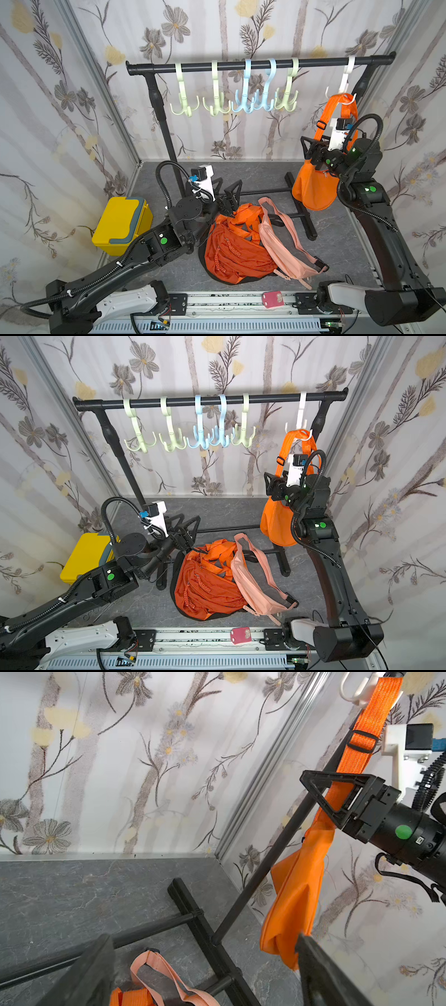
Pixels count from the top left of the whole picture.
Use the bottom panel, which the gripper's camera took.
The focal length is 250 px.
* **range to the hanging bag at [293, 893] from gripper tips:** 270mm
